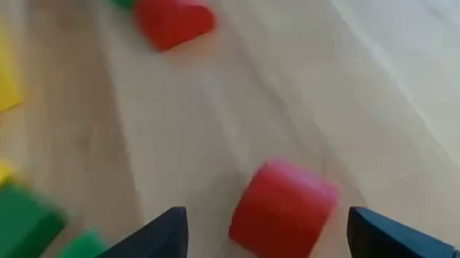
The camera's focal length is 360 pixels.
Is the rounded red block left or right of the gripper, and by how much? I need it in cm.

0.5 cm to the right.

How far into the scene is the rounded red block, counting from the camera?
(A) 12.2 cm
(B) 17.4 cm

(A) 12.2 cm

